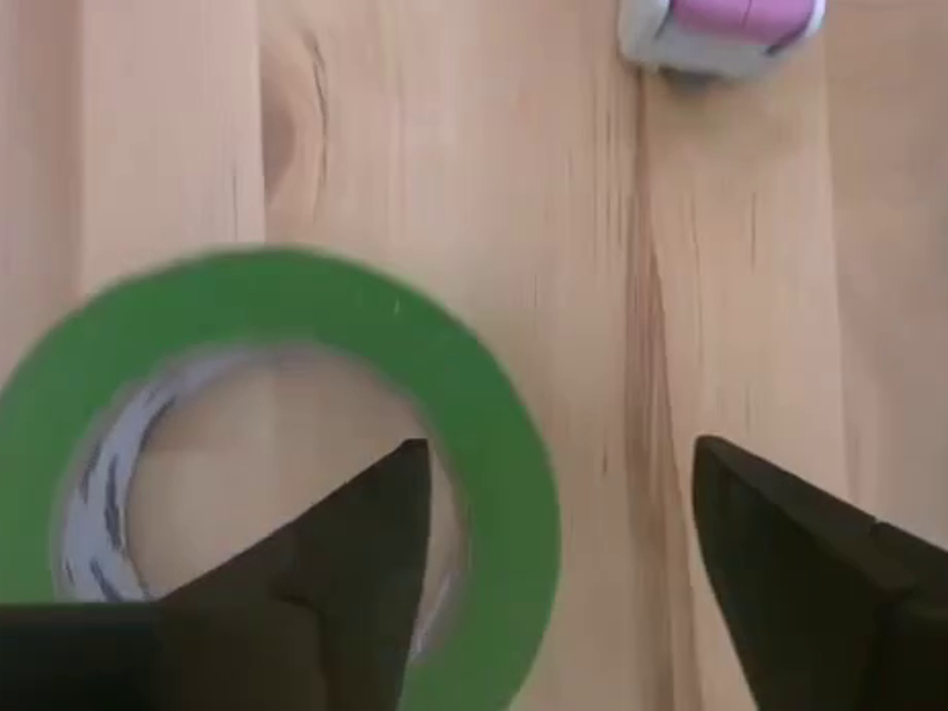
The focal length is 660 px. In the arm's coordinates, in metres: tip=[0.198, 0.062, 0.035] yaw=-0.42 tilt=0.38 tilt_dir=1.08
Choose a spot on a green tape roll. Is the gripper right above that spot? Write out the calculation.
Green tape roll: pixel (271, 296)
Where the gripper would land: (552, 448)
Error right in the image ~ -0.056 m
Error up in the image ~ 0.031 m
Image right, in the arm's axes = (cos(yaw), sin(yaw)) = (cos(-0.42), sin(-0.42)) = (0.913, -0.408)
Image up, in the arm's axes = (-sin(yaw), cos(yaw)) = (0.408, 0.913)
Move = error right * image right + error up * image up = -0.056 * (0.913, -0.408) + 0.031 * (0.408, 0.913) = (-0.038, 0.051) m
Target = tip + move = (0.198, 0.062) + (-0.038, 0.051) = (0.160, 0.113) m
Length of the move = sqrt((-0.038)**2 + 0.051**2) = 0.064 m
Lined up (within 0.02 m)? 0.064 >= 0.02, so no
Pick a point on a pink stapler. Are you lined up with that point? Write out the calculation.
Pink stapler: pixel (707, 27)
Where the gripper would land: (552, 448)
Error right in the image ~ 0.030 m
Error up in the image ~ 0.082 m
Image right, in the arm's axes = (cos(yaw), sin(yaw)) = (cos(-0.42), sin(-0.42)) = (0.913, -0.408)
Image up, in the arm's axes = (-sin(yaw), cos(yaw)) = (0.408, 0.913)
Move = error right * image right + error up * image up = 0.030 * (0.913, -0.408) + 0.082 * (0.408, 0.913) = (0.061, 0.063) m
Target = tip + move = (0.198, 0.062) + (0.061, 0.063) = (0.259, 0.125) m
Length of the move = sqrt(0.061**2 + 0.063**2) = 0.088 m
Lined up (within 0.02 m)? 0.088 >= 0.02, so no
